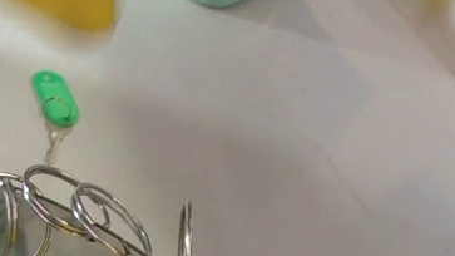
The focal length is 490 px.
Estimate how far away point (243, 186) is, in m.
0.337
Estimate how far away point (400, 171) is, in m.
0.423
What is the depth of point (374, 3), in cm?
65.3
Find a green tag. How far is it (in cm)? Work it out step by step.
Pixel: (57, 102)
Opposite edges: (40, 106), (70, 91)
Size in pixels = √((70 - 40)² + (106 - 91)²) = 34 px
Real size ≈ 2.3 cm
Distance = focal length × real size / size in pixels = 490 × 2.3 / 34 = 33.1 cm
